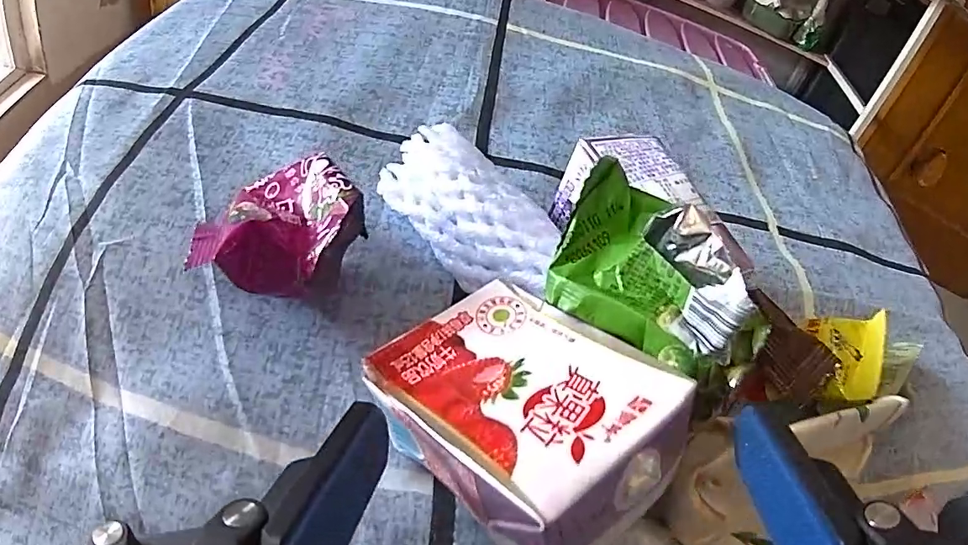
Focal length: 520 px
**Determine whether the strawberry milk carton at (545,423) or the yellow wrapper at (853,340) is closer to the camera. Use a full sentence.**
Of the yellow wrapper at (853,340) and the strawberry milk carton at (545,423), the one nearer the lens is the strawberry milk carton.

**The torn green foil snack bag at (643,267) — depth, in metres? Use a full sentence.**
Seen from the camera, the torn green foil snack bag at (643,267) lies at a depth of 0.134 m.

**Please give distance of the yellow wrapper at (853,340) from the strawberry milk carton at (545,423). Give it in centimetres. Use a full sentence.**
The actual distance between the yellow wrapper at (853,340) and the strawberry milk carton at (545,423) is close to 15.1 cm.

